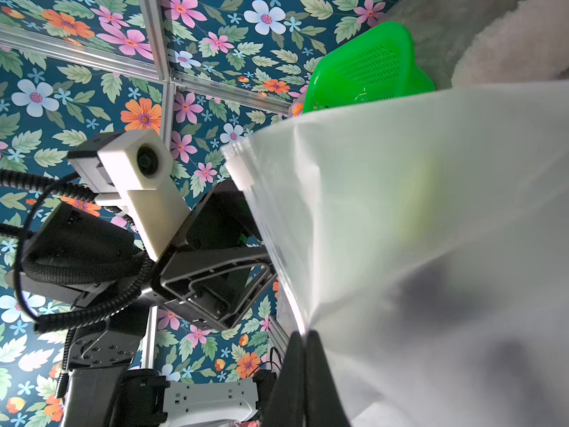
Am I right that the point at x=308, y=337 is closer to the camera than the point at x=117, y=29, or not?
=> yes
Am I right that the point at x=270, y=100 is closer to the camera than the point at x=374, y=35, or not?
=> no
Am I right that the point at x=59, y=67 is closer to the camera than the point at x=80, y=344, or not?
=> no
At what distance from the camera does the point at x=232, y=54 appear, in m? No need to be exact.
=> 0.62 metres
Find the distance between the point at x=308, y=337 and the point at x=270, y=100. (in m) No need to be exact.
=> 0.86 metres
